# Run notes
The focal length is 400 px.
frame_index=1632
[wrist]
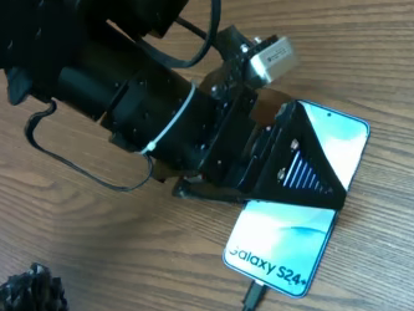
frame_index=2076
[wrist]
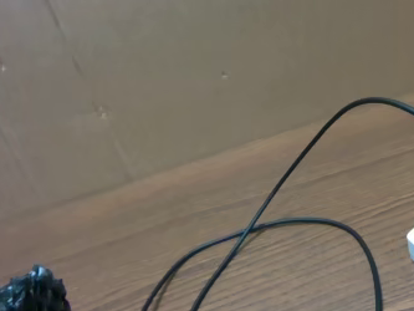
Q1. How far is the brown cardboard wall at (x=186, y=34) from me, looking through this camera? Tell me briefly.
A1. Around 22.6 inches.

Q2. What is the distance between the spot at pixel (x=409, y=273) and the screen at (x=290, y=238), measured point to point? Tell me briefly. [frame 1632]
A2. My estimate is 3.8 inches.

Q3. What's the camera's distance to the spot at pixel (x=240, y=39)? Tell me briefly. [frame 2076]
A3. 22.5 inches from the camera.

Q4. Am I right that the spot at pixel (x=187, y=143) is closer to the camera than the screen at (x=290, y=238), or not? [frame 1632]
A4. yes

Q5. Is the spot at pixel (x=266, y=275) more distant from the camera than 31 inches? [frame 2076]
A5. no

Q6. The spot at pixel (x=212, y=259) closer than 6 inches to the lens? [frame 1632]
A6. no

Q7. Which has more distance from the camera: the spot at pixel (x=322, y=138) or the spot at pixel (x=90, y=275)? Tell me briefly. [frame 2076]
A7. That would be the spot at pixel (x=322, y=138).

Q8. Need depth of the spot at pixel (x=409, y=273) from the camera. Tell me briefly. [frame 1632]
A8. Around 11.4 inches.

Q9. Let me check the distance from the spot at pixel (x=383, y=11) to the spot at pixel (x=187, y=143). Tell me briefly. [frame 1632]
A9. Roughly 9.9 inches in a straight line.

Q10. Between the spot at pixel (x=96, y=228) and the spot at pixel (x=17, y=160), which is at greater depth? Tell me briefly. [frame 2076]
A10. The spot at pixel (x=17, y=160) is the farther one.

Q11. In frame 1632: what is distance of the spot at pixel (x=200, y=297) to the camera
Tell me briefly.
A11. Roughly 14.3 inches from the viewpoint.

